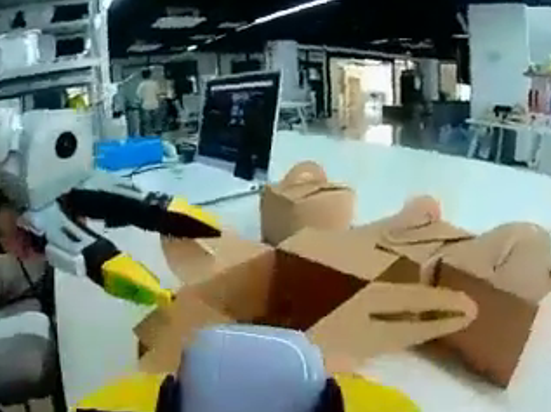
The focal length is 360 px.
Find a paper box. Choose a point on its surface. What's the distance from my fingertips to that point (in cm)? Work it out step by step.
Where the fingertips would meet: pixel (280, 354), depth ≈ 12.8 cm
Paper box: pixel (303, 200), depth ≈ 44.2 cm
Forward = object depth - fingertip depth = 44.2 - 12.8 = 31.4 cm
Right of the fingertips ≈ 5.3 cm
Down from the fingertips ≈ -6.2 cm
Total distance = √(forward² + right² + down²) = √(31.4² + 5.3² + (-6.2)²) = 32.4 cm
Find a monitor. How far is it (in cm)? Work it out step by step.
Pixel: (240, 101)
Edge pixels: (232, 170), (244, 75)
Size in the image = √((244 - 232)² + (170 - 75)²) = 96 px
Real size ≈ 23.5 cm
Depth = focal length × real size / size in the image = 360 × 23.5 / 96 = 88.1 cm
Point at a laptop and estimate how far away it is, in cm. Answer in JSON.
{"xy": [230, 166], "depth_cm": 87.7}
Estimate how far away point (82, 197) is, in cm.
28.9
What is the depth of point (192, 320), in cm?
21.6
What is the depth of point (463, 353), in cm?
24.3
